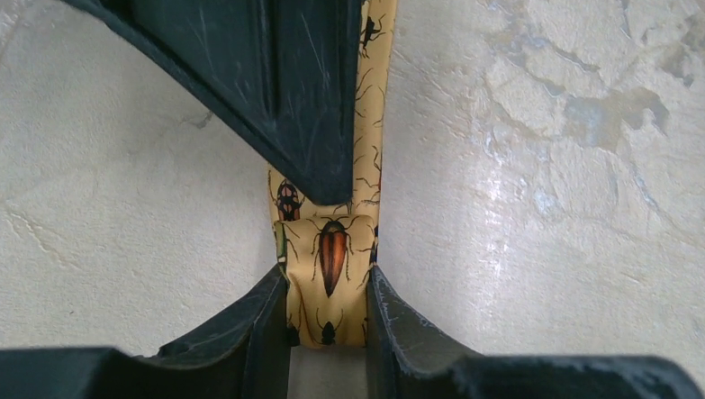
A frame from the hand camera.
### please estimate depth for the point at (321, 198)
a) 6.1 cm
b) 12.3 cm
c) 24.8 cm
b) 12.3 cm

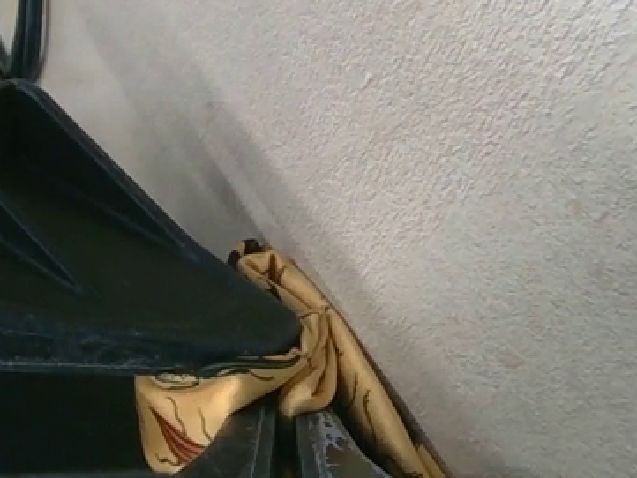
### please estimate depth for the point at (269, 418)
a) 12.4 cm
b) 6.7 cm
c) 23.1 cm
a) 12.4 cm

